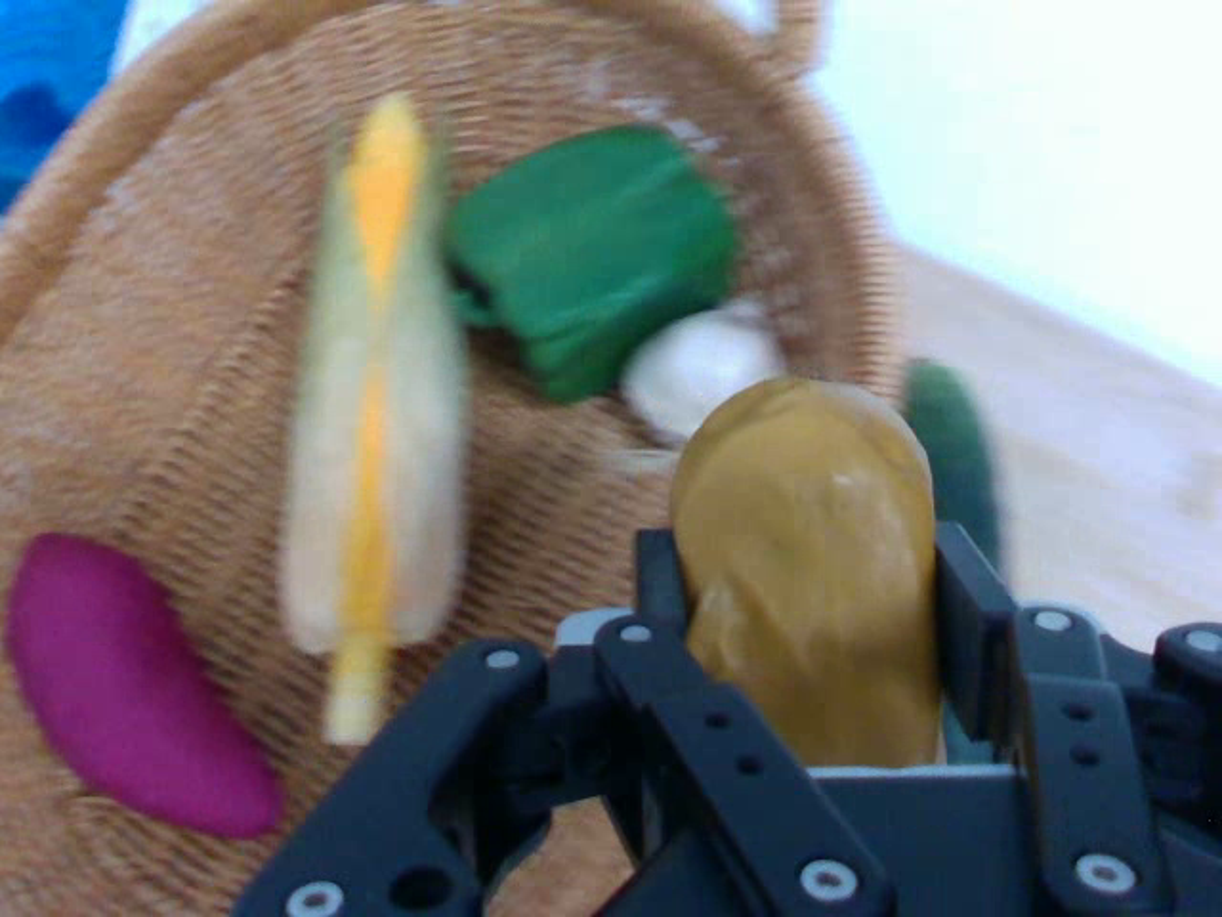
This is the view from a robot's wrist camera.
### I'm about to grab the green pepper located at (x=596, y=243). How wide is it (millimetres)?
Something like 77 millimetres.

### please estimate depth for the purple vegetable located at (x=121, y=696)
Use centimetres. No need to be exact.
I'd say 34 centimetres.

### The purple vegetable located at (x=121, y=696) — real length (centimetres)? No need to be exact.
11 centimetres, roughly.

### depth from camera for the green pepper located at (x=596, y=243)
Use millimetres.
Roughly 342 millimetres.

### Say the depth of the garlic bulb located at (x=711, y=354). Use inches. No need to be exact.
The depth is 13 inches.

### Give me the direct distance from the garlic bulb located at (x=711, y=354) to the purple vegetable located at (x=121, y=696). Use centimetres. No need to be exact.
20 centimetres or so.

